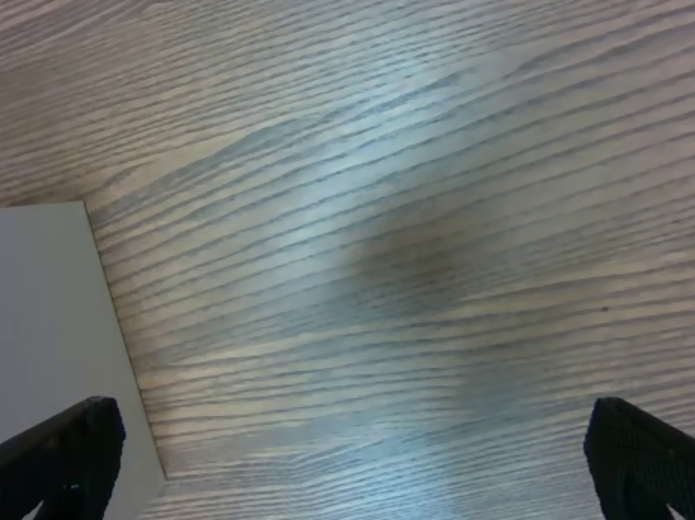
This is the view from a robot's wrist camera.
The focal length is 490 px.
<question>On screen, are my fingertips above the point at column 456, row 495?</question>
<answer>Yes.</answer>
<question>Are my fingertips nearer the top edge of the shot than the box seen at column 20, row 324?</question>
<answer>No.</answer>
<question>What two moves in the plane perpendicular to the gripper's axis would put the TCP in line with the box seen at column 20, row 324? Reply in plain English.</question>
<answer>To center the box seen at column 20, row 324 on the tool axis, the gripper moves 152 mm left and 55 mm down.</answer>
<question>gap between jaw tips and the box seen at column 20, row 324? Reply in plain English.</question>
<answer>The box seen at column 20, row 324 sits 198 mm from the gripper's fingertips.</answer>
